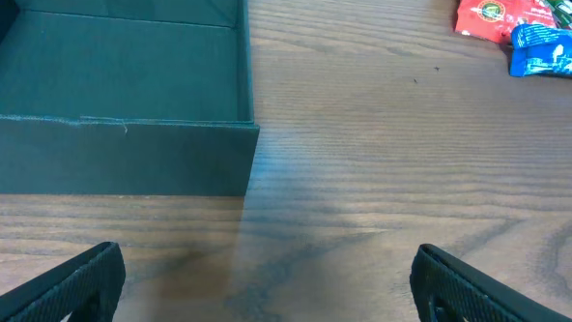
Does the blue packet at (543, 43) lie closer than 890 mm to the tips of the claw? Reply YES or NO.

YES

